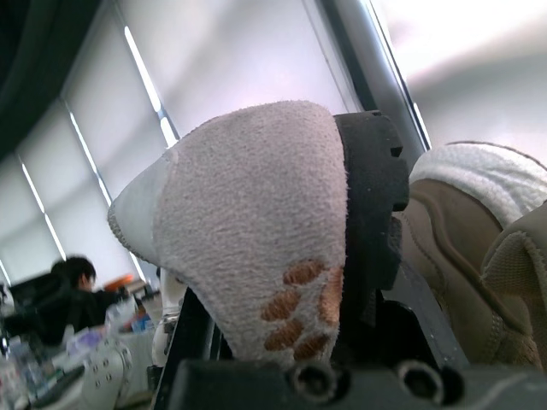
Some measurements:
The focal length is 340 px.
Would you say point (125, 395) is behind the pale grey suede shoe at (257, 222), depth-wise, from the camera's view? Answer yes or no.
Yes
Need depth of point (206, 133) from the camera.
6.7 cm or so.
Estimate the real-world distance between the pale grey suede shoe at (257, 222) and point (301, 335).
I get 2.1 cm.
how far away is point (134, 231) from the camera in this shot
It's about 6.9 cm away.
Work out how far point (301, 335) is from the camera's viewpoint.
Estimated at 5.8 cm.
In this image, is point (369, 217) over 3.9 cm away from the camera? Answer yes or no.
Yes
